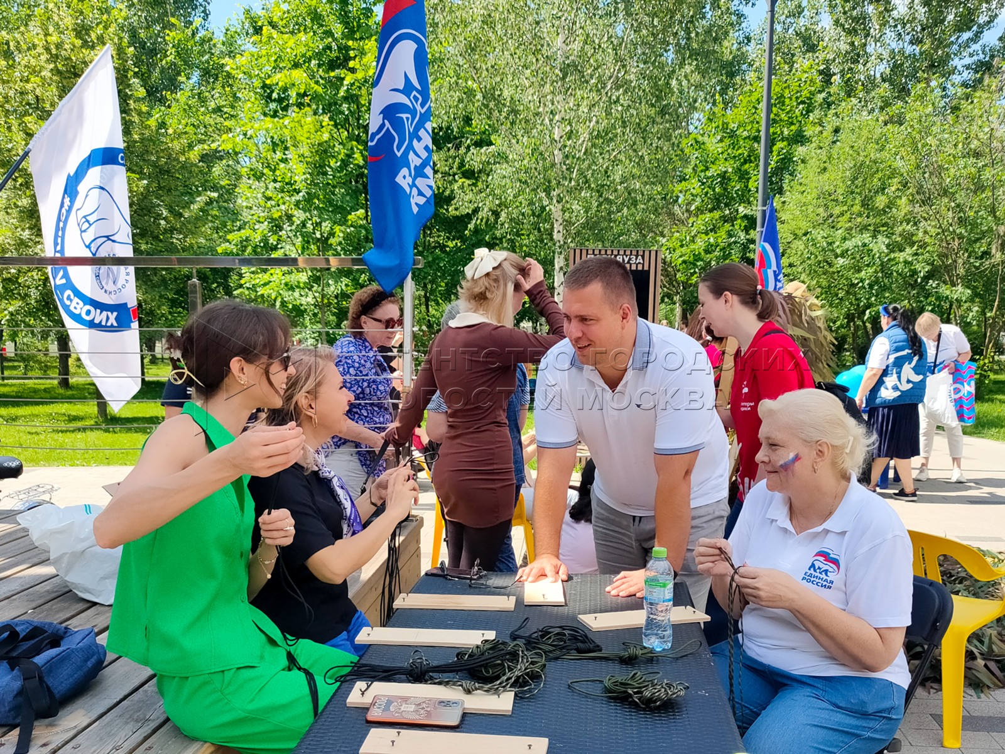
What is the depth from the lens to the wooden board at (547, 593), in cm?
235.4
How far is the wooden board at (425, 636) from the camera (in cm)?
202.3
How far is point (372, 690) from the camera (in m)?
1.697
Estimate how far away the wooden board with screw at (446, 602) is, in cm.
231.8
